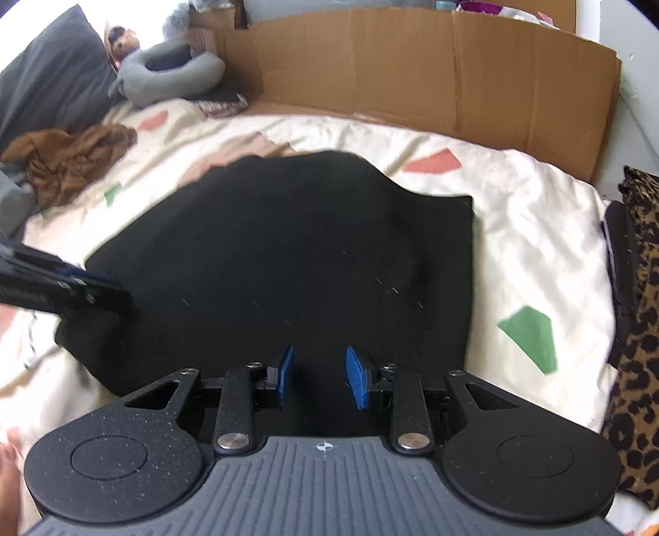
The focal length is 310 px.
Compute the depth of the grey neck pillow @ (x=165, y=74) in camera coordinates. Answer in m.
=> Looks like 0.510 m.
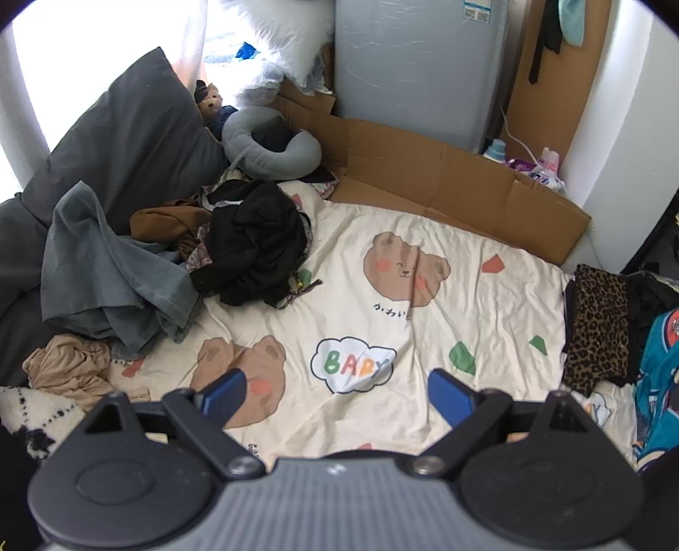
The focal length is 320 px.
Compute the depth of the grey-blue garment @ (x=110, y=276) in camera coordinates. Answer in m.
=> Looks like 0.475 m.
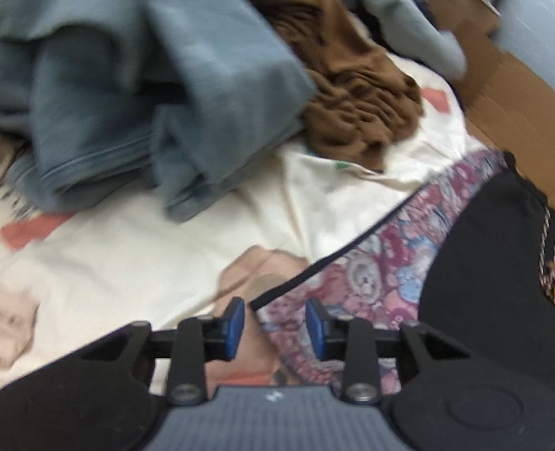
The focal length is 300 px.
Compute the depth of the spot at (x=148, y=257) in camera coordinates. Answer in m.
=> Looks like 0.187 m.
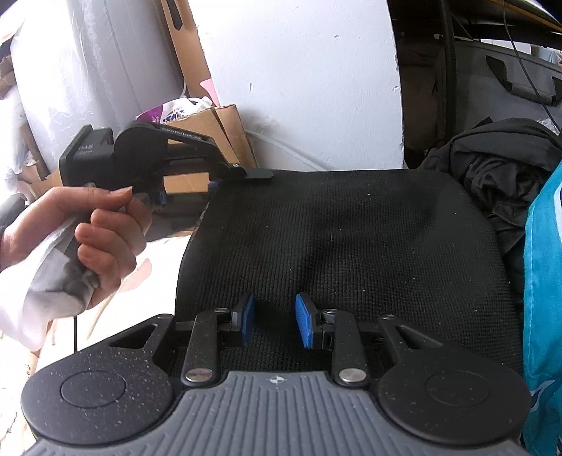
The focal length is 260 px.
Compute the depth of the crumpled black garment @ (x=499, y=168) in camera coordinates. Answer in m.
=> Looks like 0.183 m.
